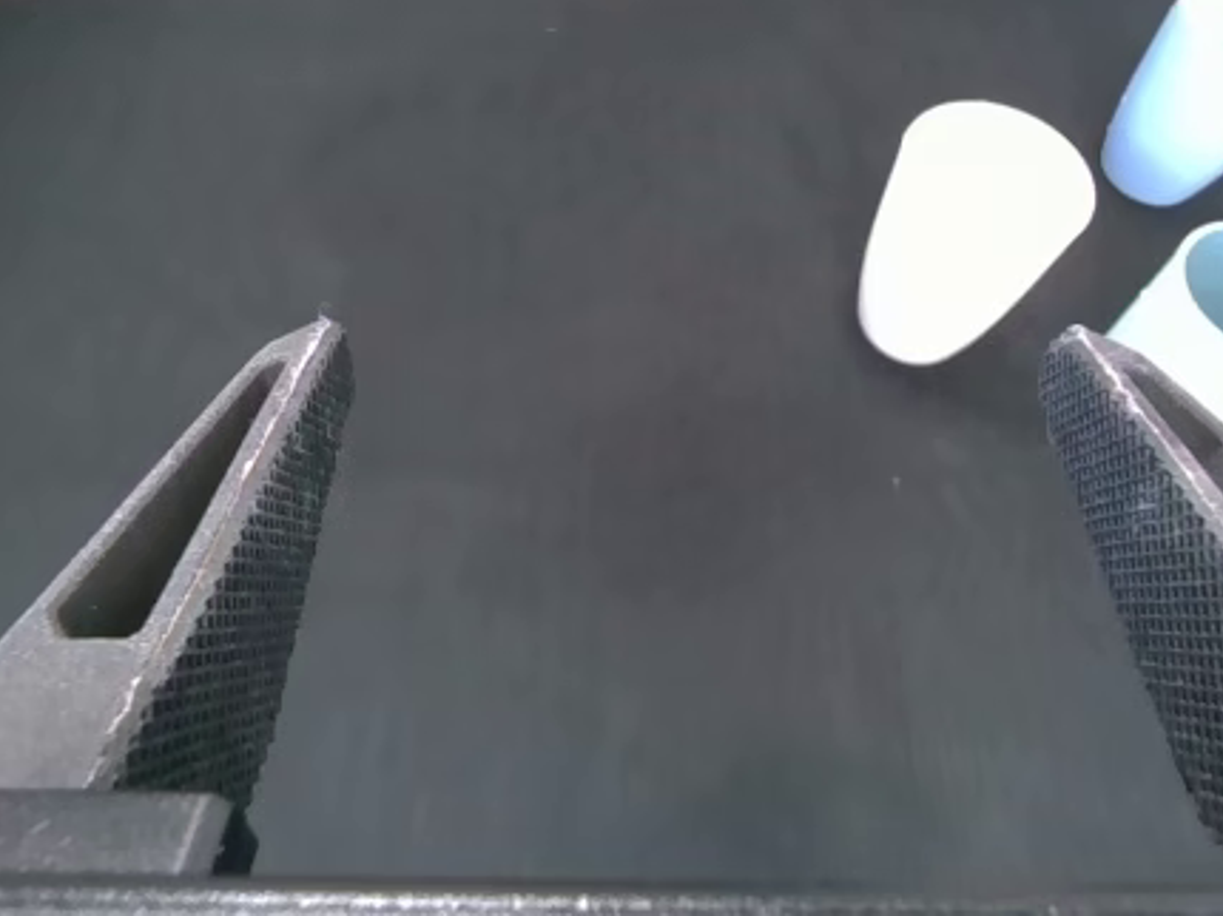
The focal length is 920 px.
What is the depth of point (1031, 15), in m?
0.578
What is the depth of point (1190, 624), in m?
0.088
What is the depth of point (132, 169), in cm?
48.7
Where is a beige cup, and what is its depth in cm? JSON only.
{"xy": [968, 229], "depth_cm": 36.6}
